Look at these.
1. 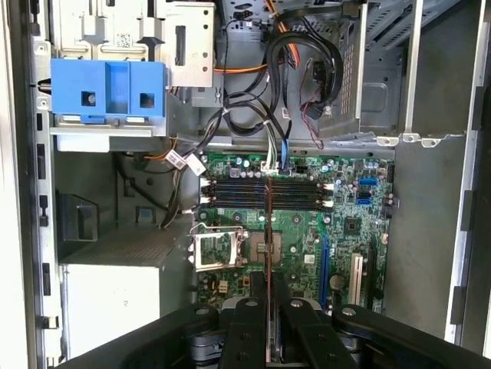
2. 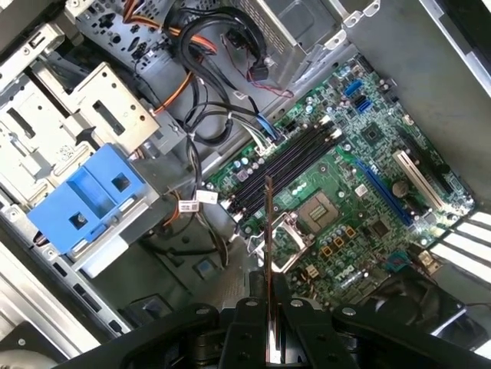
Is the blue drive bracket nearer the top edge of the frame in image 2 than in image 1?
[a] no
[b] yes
[a] no
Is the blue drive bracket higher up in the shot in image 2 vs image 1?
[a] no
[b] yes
[a] no
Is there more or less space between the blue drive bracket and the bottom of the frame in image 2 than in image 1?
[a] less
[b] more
[a] less
